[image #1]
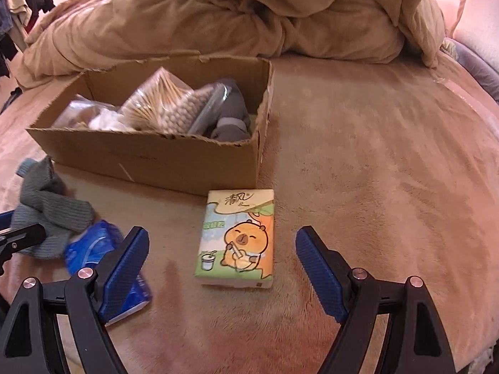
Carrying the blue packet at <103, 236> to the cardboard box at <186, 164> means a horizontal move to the right in the frame.
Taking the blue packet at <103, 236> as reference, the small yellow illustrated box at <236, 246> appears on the right side in the photo.
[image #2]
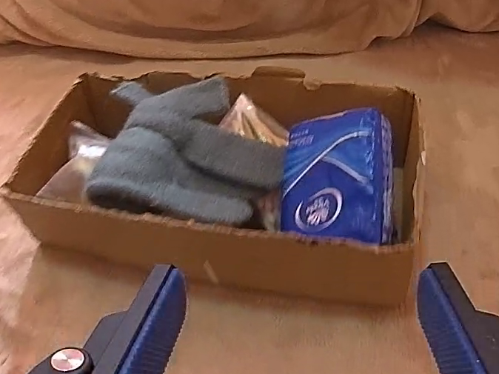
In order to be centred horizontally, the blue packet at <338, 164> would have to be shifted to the left.
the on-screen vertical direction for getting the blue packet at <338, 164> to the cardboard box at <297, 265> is down
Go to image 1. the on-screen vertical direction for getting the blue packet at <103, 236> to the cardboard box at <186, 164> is up
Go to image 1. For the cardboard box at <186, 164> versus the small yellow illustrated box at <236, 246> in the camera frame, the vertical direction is up.
